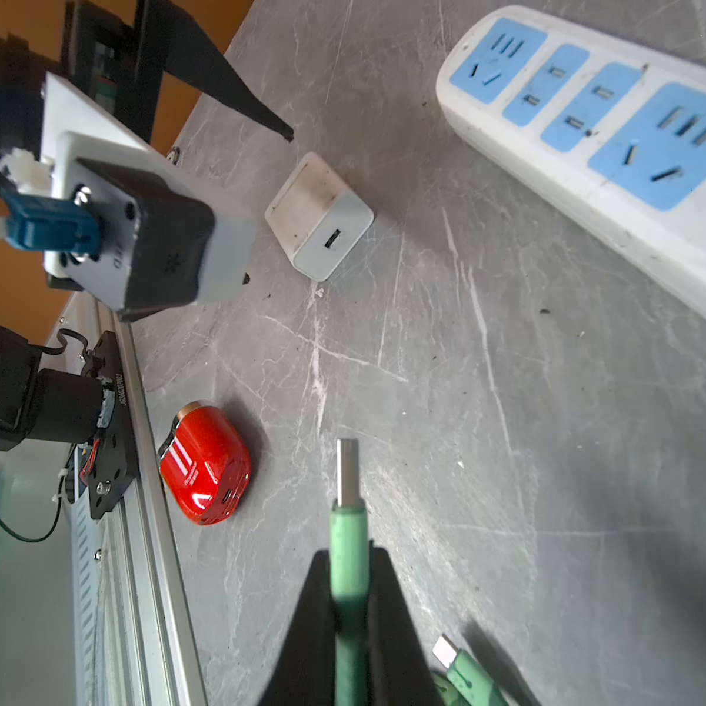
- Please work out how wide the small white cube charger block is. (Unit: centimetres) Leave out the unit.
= 6.1
